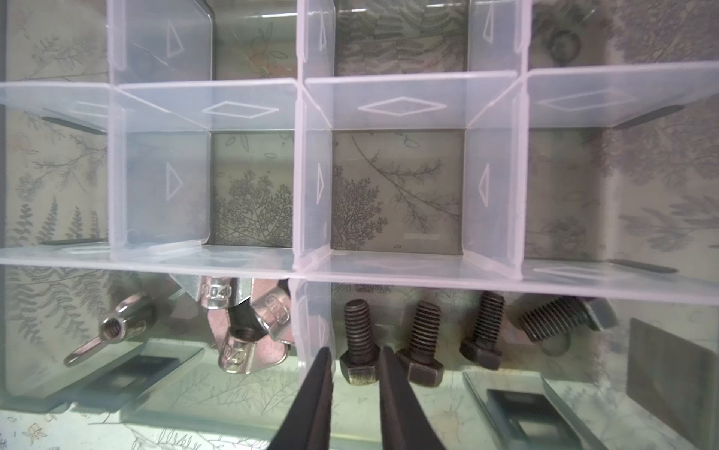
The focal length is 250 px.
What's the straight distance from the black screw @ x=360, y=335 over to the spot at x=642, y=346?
It's about 12.5 centimetres.
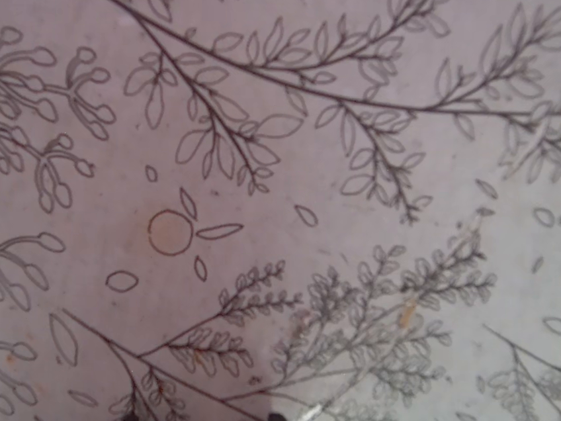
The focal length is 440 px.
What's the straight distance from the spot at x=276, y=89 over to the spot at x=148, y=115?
It's about 2.5 centimetres.
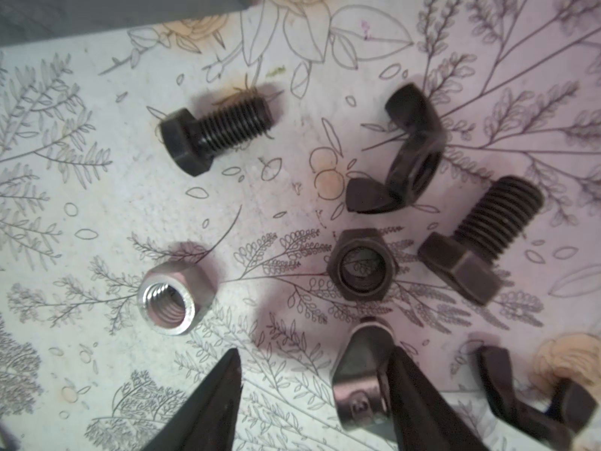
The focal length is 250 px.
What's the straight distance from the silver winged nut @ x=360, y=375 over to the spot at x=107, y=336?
It's about 11.6 centimetres.
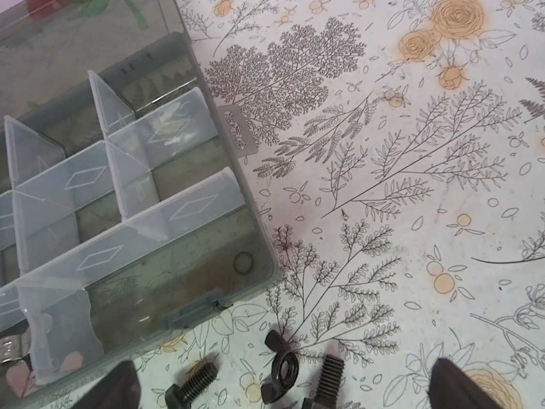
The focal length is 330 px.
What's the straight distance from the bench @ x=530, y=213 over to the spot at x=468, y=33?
It's about 14.2 centimetres.
